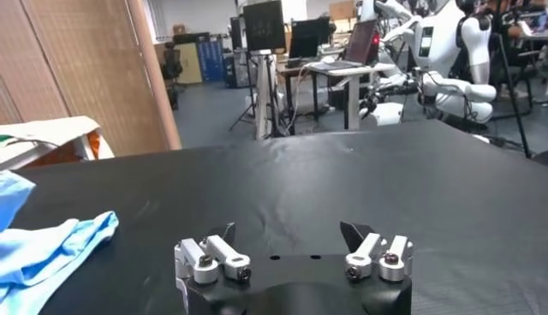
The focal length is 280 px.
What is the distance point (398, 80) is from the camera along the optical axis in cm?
192.1

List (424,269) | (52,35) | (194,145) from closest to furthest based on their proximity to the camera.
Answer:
(424,269), (52,35), (194,145)

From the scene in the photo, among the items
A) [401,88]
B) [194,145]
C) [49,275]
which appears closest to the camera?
[49,275]

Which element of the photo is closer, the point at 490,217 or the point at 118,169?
the point at 490,217

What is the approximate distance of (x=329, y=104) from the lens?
155.18 inches

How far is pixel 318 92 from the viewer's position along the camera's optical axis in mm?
4292

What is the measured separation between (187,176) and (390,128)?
45.6cm

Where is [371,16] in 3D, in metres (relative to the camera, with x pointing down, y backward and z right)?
(-1.342, -2.576, 0.877)

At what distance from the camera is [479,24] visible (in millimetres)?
1405

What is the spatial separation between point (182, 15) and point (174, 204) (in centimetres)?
638.1

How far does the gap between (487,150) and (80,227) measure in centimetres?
66.5

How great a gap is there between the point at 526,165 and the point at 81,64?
81.35 inches

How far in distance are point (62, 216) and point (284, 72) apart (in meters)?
1.976

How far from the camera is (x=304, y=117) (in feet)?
11.940

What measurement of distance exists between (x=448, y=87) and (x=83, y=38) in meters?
2.029

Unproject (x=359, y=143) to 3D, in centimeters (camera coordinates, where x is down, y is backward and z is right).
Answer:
(-4.0, -58.7, 17.4)

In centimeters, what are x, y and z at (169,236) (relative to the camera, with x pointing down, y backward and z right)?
(9.9, -37.5, -14.3)

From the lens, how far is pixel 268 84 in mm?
2533

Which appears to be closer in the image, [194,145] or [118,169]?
[118,169]

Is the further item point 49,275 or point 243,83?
point 243,83

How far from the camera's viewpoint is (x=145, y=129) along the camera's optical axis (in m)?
1.967

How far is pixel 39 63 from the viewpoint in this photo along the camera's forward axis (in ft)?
5.267

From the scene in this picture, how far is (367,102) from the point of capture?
1933 mm
